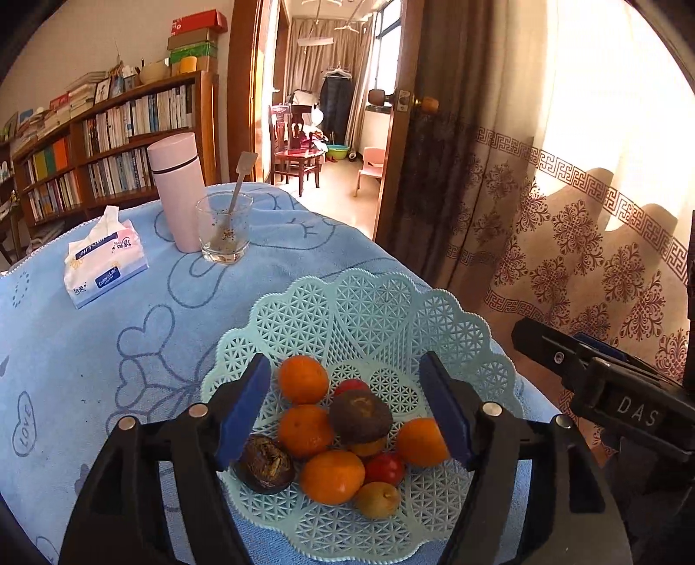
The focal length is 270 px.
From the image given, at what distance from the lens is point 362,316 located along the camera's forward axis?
0.773ft

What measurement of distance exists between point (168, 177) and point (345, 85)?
14.955 feet

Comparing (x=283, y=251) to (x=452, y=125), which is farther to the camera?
(x=452, y=125)

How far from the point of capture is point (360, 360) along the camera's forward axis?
22.8 cm

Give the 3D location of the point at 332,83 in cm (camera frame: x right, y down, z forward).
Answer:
(-20.2, -332.3, 345.8)

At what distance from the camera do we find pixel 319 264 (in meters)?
0.328

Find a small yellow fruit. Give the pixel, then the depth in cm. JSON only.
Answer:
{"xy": [377, 499], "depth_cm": 11.6}

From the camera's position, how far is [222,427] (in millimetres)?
66

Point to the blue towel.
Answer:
[87,347]

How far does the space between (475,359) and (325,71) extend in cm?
502.2

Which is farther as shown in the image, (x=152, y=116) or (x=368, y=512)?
(x=152, y=116)

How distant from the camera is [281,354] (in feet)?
0.683

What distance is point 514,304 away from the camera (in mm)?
640

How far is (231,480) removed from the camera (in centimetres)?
11.3

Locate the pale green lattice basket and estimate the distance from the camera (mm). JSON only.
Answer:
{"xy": [373, 304], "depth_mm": 235}

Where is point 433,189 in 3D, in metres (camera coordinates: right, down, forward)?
(0.342, -0.373, 0.942)

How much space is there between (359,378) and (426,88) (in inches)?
38.75

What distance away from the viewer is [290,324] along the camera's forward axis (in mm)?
218

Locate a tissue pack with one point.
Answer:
[104, 261]

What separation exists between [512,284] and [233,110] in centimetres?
136.7

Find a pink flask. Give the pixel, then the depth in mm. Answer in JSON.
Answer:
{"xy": [176, 191], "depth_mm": 265}

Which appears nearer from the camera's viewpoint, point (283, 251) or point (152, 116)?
point (283, 251)

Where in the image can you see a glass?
[223, 227]
